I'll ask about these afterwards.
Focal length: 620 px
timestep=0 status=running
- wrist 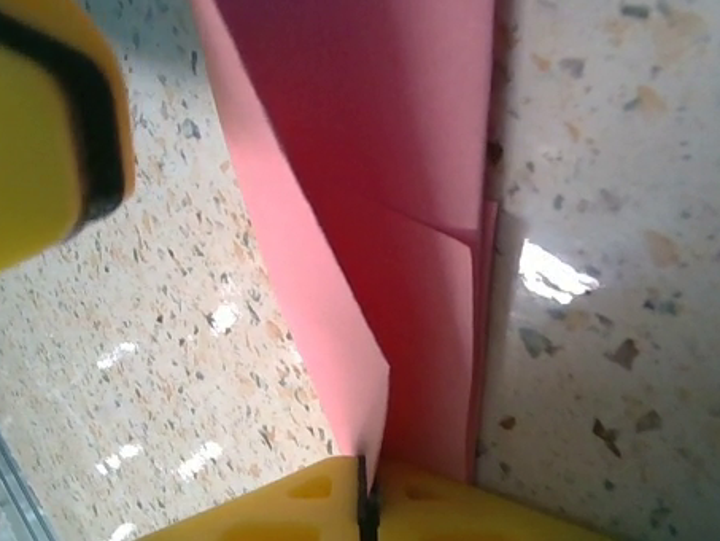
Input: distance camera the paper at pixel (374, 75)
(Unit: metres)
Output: approximately 0.070m
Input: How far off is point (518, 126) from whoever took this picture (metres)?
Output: approximately 0.063m
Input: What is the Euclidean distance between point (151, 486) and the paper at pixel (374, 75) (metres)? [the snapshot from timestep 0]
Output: approximately 0.140m
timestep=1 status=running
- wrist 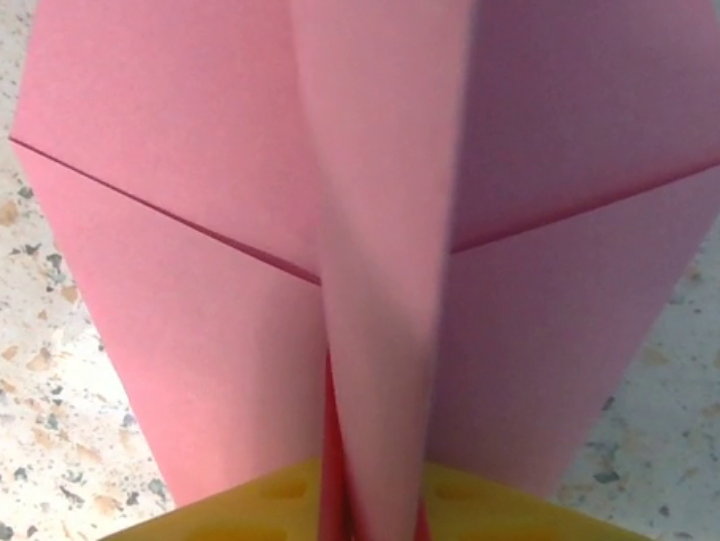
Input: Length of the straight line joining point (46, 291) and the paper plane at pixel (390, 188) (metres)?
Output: approximately 0.055m
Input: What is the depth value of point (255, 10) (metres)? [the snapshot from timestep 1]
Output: approximately 0.078m
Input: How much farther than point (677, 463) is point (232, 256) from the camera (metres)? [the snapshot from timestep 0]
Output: approximately 0.049m
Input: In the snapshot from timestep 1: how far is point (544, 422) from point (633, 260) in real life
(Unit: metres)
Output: approximately 0.025m
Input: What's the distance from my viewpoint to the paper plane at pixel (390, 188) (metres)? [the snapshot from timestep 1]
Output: approximately 0.076m
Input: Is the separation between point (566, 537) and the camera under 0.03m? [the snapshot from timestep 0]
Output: no
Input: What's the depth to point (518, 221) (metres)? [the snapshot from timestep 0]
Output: approximately 0.066m
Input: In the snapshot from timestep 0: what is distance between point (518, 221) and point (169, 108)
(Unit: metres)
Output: approximately 0.073m
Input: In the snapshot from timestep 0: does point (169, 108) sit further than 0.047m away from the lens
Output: yes
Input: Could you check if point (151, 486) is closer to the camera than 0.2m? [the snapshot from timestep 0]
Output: yes
